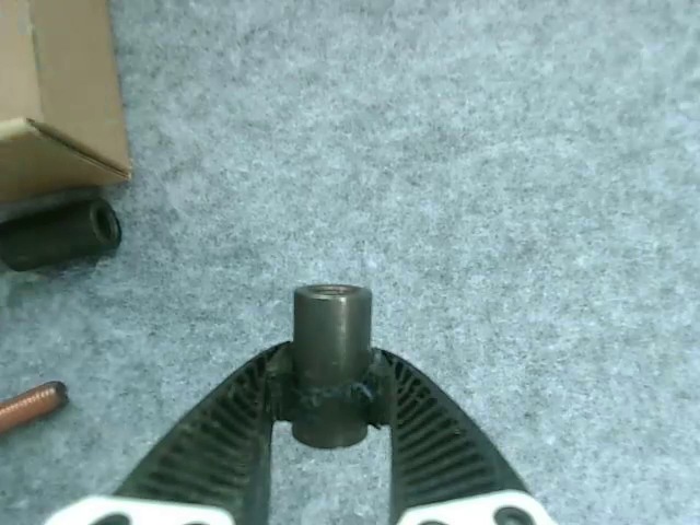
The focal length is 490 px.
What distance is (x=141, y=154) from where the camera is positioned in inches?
7.03

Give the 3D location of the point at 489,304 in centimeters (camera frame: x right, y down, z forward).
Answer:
(4.4, 1.4, 17.1)

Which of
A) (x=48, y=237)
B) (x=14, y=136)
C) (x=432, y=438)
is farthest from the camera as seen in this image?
(x=48, y=237)

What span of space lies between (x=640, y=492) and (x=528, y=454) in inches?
1.53

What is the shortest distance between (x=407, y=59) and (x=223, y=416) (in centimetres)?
13.8

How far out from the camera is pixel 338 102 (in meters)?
0.18

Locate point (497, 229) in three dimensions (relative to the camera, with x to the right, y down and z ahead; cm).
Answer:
(4.7, -1.2, 17.3)

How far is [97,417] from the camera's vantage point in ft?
0.57

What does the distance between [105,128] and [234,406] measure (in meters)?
0.11

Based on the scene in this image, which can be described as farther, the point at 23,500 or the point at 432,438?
the point at 23,500

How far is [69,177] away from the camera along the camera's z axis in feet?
0.55

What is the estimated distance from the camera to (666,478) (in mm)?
165

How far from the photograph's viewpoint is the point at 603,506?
0.17 metres

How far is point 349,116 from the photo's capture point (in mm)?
177

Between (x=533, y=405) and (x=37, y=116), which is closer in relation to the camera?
(x=37, y=116)

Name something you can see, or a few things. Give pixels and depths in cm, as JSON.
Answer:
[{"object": "sleeve", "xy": [333, 327], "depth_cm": 10.7}]

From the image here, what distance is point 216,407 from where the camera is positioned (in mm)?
98

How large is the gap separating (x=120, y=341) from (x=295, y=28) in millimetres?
128
